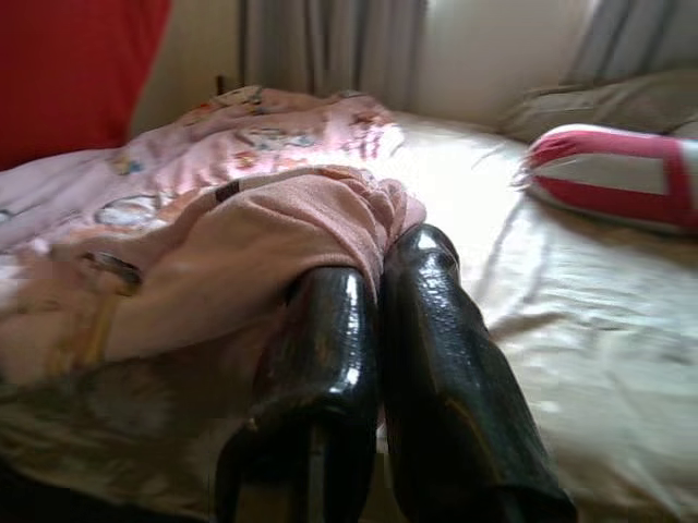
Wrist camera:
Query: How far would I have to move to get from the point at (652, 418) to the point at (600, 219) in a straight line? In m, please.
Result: approx. 0.636 meters
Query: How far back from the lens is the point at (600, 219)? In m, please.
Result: approx. 1.057 meters
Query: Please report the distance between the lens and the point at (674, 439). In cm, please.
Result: approx. 52.6 centimeters
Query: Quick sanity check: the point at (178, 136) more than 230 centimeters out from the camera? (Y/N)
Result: N
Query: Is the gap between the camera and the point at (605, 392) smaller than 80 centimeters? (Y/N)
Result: Y
